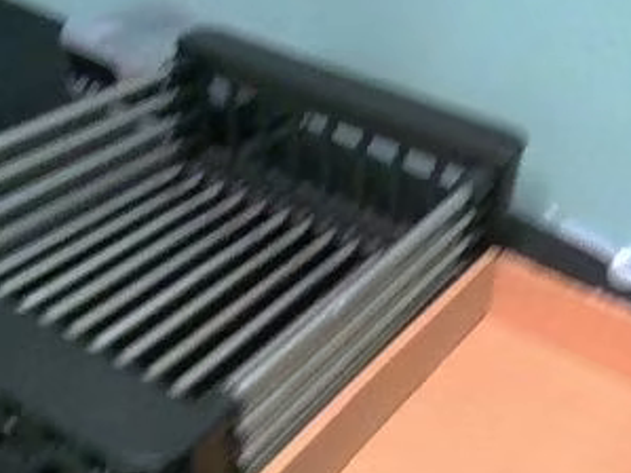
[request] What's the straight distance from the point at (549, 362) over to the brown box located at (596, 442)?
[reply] 2.2 inches
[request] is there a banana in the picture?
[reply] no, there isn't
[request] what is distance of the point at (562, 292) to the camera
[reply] 15.5 inches
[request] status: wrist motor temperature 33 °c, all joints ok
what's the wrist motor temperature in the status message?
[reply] 33 °c
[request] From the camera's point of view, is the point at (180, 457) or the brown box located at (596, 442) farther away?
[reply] the brown box located at (596, 442)
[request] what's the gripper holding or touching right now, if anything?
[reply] no gripper is clearly visible, and nothing can be seen being held.
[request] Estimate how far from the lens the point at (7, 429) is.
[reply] 13.3 inches
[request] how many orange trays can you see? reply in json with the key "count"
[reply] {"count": 1}
